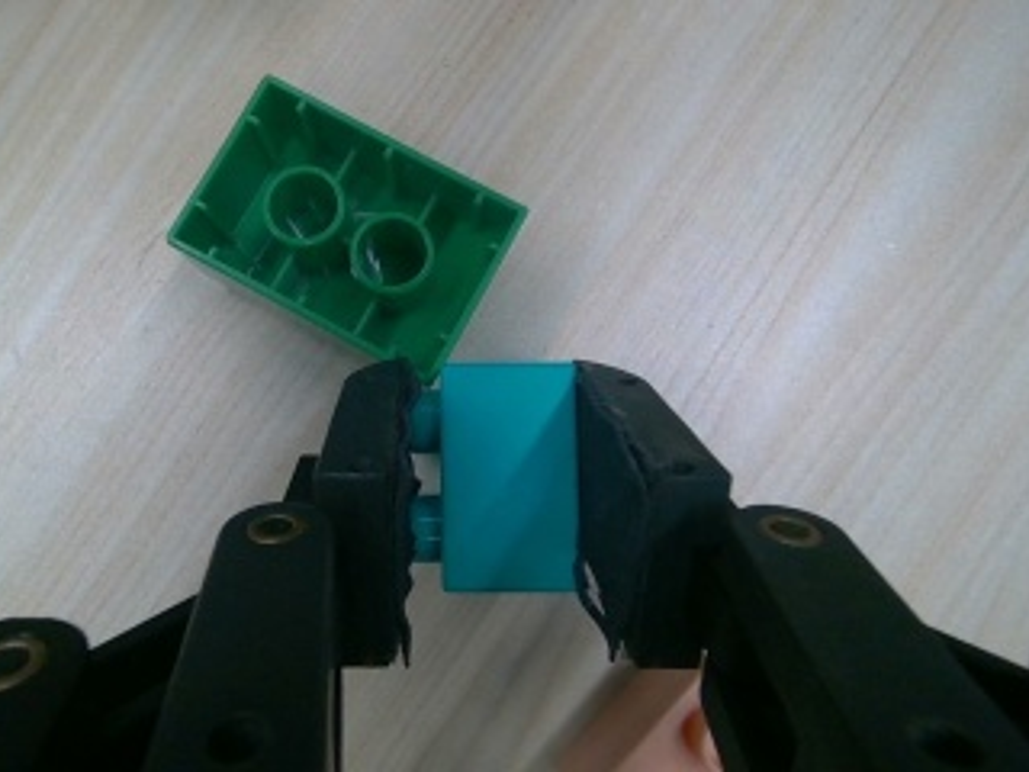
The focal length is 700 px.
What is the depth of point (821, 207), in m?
0.13
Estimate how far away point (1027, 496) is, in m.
0.13
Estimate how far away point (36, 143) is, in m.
0.14
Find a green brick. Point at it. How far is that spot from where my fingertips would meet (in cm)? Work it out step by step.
Where the fingertips would meet: at (490, 432), depth ~ 11.4 cm
Green brick: at (329, 217), depth ~ 12.2 cm
Forward = object depth - fingertip depth = 12.2 - 11.4 = 0.8 cm
Right of the fingertips ~ -2.7 cm
Down from the fingertips ~ -3.7 cm
Total distance = sqrt(forward**2 + right**2 + down**2) = sqrt(0.8**2 + (-2.7)**2 + (-3.7)**2) = 4.6 cm
